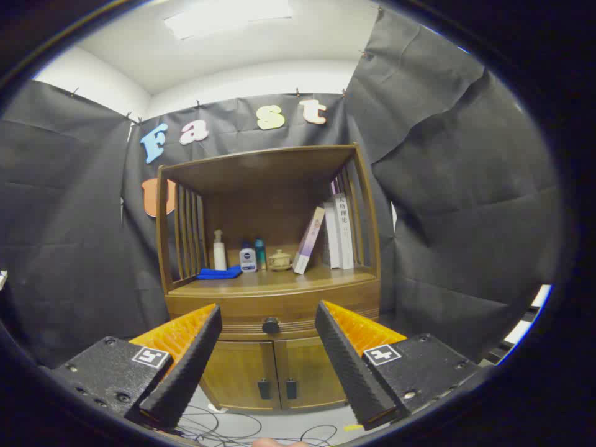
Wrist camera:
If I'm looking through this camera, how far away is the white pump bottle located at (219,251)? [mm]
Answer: 727 mm
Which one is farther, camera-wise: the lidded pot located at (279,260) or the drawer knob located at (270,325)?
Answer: the lidded pot
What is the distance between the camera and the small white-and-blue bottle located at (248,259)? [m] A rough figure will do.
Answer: 0.74 m
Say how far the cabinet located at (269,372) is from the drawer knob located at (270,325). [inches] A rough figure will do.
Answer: 9 in
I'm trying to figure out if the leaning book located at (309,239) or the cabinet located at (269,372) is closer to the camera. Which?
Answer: the cabinet
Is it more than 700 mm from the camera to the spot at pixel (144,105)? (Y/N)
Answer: Y
